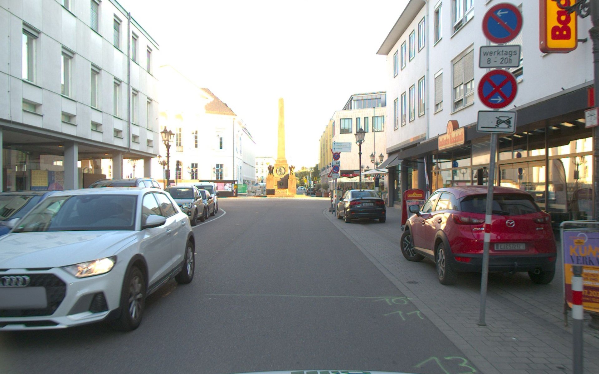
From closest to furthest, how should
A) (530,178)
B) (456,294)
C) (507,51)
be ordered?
(507,51), (456,294), (530,178)

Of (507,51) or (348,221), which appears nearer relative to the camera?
(507,51)

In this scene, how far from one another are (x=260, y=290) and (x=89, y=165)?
36.3 meters

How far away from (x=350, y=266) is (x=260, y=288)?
2703mm

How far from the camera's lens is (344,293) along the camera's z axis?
7326mm

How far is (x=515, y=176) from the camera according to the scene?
16.4 m

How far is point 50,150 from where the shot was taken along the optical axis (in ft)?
90.3

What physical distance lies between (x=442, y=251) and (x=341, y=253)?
3.77m

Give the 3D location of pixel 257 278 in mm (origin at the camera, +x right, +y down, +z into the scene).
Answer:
(-782, 1514, 8444)

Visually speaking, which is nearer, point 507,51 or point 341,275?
point 507,51

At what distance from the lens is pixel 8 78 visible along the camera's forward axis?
59.0 ft

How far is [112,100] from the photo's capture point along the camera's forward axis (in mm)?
28151

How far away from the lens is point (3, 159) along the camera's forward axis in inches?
723

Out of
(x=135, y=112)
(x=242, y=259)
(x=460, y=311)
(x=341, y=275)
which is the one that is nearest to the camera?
(x=460, y=311)

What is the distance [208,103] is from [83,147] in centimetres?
5428

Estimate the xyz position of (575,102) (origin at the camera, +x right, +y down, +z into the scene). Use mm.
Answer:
(5269, -1507, 9791)

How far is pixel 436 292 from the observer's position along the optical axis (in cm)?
741

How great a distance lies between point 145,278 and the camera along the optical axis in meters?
5.53

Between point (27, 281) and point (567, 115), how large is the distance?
33.0 ft

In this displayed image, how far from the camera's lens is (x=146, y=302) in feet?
18.1

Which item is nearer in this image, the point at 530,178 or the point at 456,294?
the point at 456,294

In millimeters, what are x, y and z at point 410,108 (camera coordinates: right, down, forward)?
(6447, -4411, 30754)

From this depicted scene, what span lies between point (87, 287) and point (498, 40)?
4.91 metres
